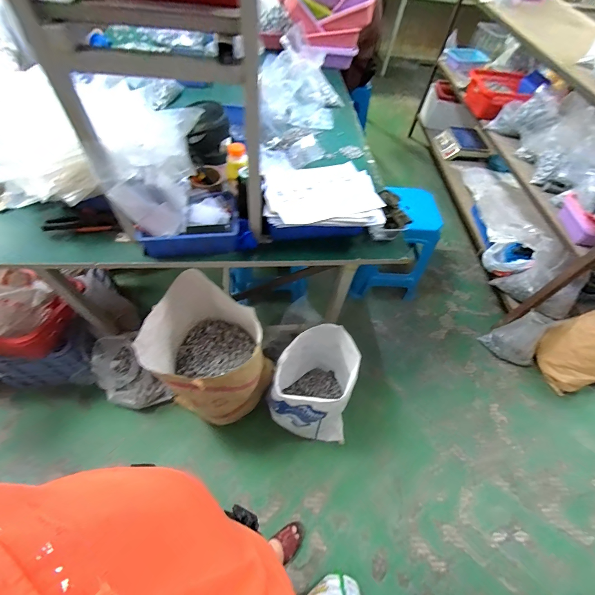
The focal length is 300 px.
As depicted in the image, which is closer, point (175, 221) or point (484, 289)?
point (175, 221)

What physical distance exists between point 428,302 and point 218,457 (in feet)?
4.196

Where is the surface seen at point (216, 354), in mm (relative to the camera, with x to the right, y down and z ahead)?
(-303, 213, 1125)

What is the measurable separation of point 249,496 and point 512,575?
931mm

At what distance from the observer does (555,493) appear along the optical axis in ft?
3.799

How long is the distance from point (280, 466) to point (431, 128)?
2.351 metres

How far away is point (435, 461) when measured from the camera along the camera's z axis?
1169 mm

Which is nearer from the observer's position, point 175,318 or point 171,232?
point 171,232

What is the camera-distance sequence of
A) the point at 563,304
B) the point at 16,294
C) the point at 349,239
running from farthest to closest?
the point at 563,304 → the point at 16,294 → the point at 349,239

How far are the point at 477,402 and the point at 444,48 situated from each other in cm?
220.7

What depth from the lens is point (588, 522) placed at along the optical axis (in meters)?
1.108

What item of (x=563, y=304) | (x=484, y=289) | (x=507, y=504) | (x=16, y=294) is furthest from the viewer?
(x=484, y=289)

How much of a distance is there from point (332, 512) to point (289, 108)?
1554 mm

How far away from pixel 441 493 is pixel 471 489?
0.128 m

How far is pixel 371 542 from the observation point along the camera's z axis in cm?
105.3

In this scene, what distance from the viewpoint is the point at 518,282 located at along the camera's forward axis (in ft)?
4.499

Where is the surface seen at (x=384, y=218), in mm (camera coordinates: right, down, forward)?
(232, -210, 804)

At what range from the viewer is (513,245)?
1.486m

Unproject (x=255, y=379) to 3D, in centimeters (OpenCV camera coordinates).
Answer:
(-13.2, 25.6, 93.9)

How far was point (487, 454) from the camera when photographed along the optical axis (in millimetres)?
1227

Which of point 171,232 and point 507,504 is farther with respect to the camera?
point 507,504

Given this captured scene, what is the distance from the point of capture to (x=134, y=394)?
1.209m

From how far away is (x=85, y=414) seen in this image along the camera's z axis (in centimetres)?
121.0
